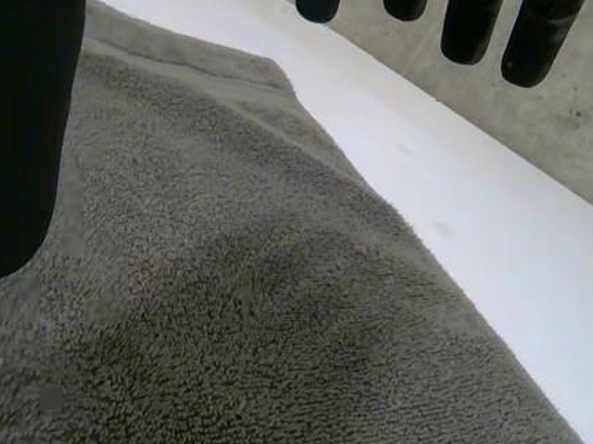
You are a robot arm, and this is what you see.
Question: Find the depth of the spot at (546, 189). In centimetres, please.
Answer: About 61.6 centimeters

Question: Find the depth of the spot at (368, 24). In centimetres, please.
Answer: About 73.4 centimeters

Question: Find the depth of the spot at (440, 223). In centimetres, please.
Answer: About 44.5 centimeters

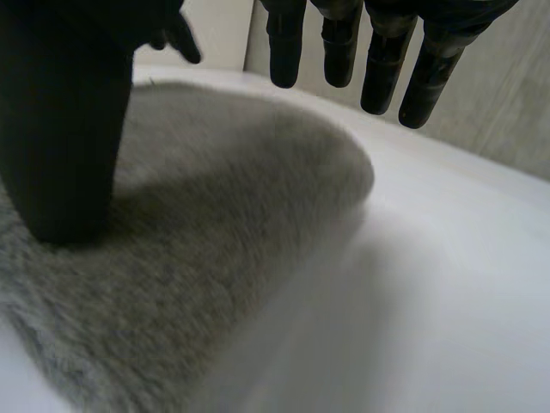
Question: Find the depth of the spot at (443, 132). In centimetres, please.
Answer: About 56.8 centimeters

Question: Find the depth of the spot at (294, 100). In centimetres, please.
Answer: About 65.1 centimeters

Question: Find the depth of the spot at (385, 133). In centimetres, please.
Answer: About 54.2 centimeters

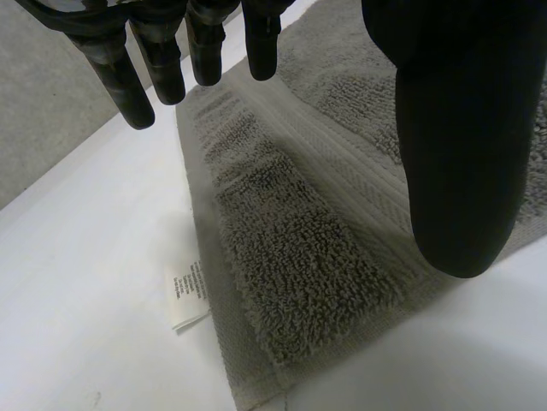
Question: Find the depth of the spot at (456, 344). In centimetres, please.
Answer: About 12.4 centimeters

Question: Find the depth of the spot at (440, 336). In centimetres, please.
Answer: About 12.8 centimeters

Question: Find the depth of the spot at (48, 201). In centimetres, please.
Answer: About 45.9 centimeters

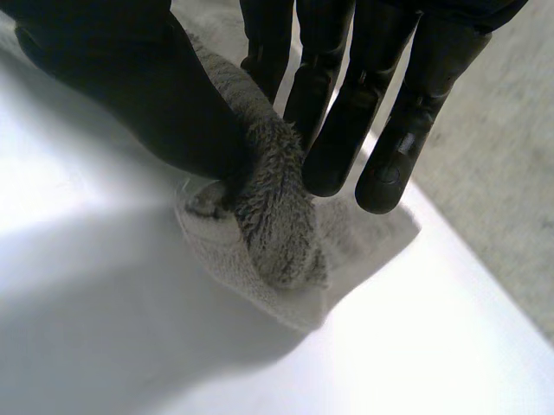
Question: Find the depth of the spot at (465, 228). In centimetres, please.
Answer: About 55.2 centimeters

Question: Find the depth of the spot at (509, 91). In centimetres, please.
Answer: About 49.6 centimeters

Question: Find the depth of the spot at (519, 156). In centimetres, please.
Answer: About 49.9 centimeters

